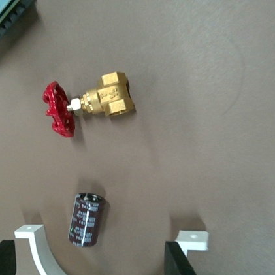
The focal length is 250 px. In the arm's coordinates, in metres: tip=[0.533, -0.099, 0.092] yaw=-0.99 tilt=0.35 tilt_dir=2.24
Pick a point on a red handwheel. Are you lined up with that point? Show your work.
Red handwheel: at (62, 115)
Spot straight below the gripper: (128, 210)
Offset right in the image ≈ -0.048 m
Offset up in the image ≈ 0.094 m
Image right, in the arm's axes = (cos(yaw), sin(yaw)) = (cos(-0.99), sin(-0.99)) = (0.549, -0.836)
Image up, in the arm's axes = (-sin(yaw), cos(yaw)) = (0.836, 0.549)
Move = offset right × image right + offset up × image up = -0.048 × (0.549, -0.836) + 0.094 × (0.836, 0.549) = (0.052, 0.092) m
Goal = tip + move = (0.533, -0.099) + (0.052, 0.092) = (0.585, -0.007) m
Length of the move = √(0.052² + 0.092²) = 0.106 m
Lined up (within 0.02 m)? 0.106 ≥ 0.02, so no
